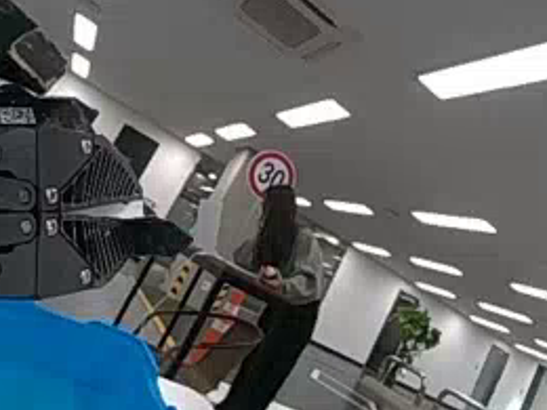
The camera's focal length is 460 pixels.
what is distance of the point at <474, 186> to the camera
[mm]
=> 3945
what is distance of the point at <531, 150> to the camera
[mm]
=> 3095
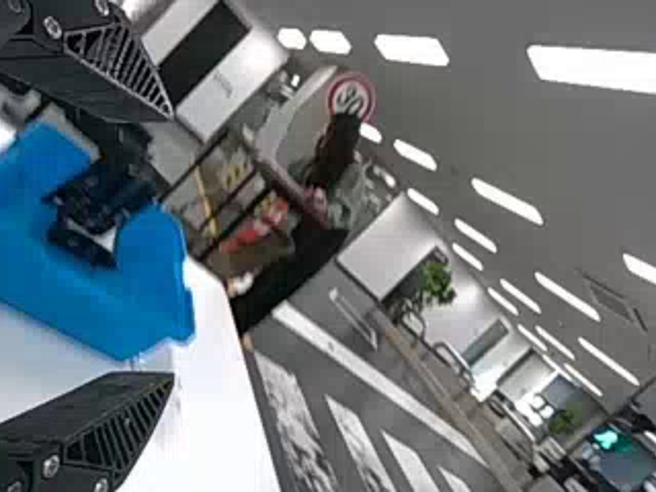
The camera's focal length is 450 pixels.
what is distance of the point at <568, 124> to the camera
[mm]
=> 3078
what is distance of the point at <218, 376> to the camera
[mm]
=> 596
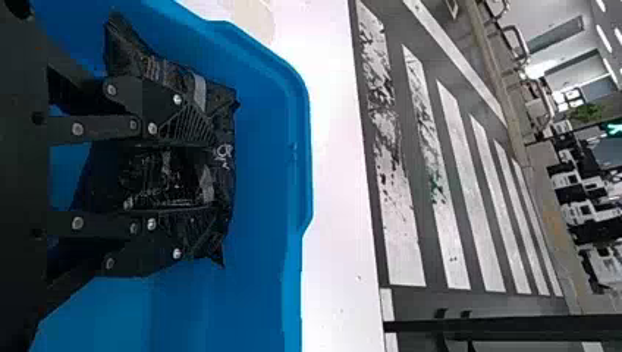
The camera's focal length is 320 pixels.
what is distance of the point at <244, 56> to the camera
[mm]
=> 205
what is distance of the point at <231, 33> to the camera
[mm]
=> 196
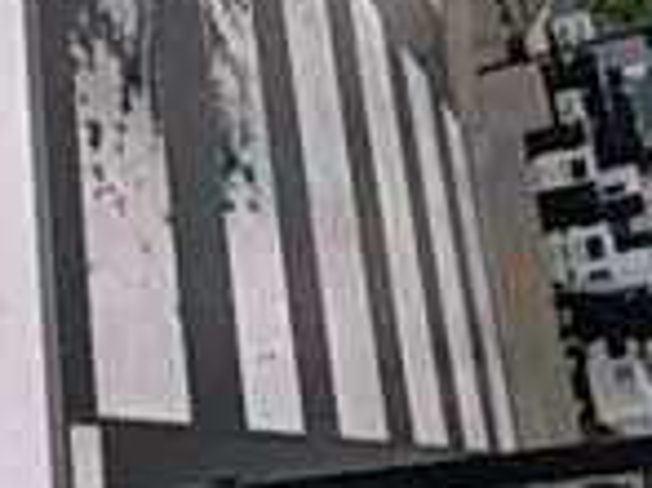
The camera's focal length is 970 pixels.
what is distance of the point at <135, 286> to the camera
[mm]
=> 2127
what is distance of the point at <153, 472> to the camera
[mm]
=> 2023
